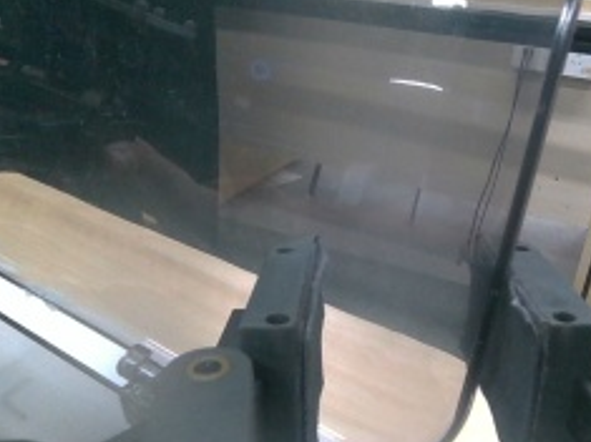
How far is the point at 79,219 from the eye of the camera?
183 millimetres

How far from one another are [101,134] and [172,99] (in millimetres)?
37

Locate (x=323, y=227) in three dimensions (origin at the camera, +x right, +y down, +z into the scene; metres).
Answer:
(0.006, 0.001, 0.113)

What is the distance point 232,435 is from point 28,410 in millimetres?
149

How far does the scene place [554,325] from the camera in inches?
2.71

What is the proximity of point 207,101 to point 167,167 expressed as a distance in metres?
0.029

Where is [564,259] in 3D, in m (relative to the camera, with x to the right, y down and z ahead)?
(0.782, 0.112, 1.511)

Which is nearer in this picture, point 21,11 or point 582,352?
point 582,352

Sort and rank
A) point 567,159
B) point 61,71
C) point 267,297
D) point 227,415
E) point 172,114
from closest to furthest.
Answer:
point 227,415 → point 267,297 → point 172,114 → point 61,71 → point 567,159

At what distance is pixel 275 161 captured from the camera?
12.3 centimetres

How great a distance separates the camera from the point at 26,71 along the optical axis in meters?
0.187

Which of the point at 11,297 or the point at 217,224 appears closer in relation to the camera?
the point at 217,224

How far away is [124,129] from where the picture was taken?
170mm

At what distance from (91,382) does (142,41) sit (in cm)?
8.8

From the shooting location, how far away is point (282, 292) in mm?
82

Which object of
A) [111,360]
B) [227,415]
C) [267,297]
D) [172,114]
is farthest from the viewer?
[172,114]

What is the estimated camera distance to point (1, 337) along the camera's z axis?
16.3 cm

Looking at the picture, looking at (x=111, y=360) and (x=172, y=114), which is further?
(x=172, y=114)

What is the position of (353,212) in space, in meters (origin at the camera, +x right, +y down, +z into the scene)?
(0.011, -0.002, 0.105)

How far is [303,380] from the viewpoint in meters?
0.075

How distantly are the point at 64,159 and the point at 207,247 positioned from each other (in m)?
0.067

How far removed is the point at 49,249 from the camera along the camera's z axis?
189mm
